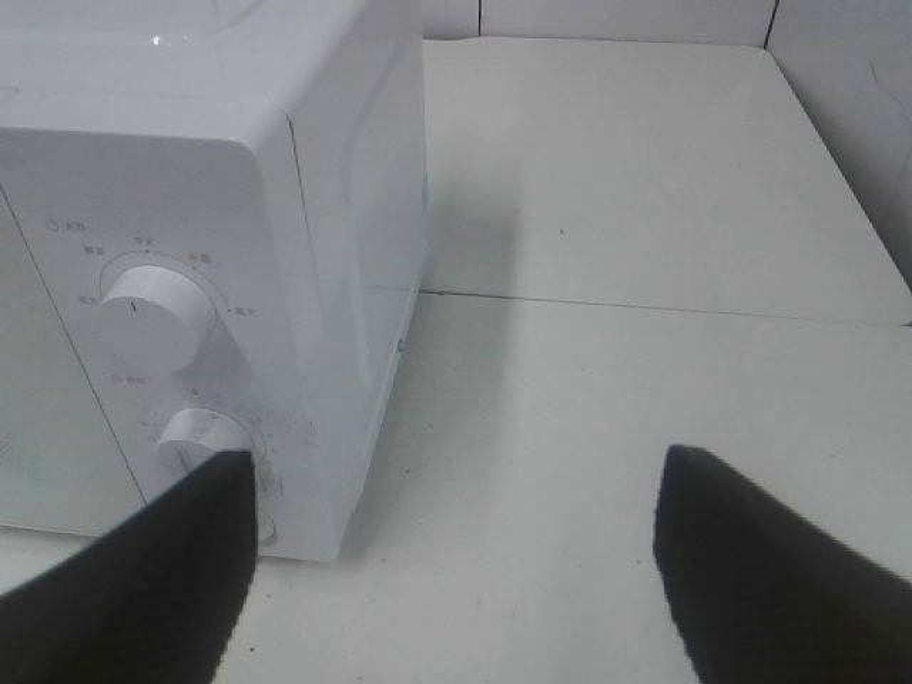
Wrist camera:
Own-frame vertical fingertip shift toward the microwave @ 214,181: up
the microwave @ 214,181 lateral position vs fingertips: left 75 mm
distance from fingertips to the round button @ 153,317: 166 mm
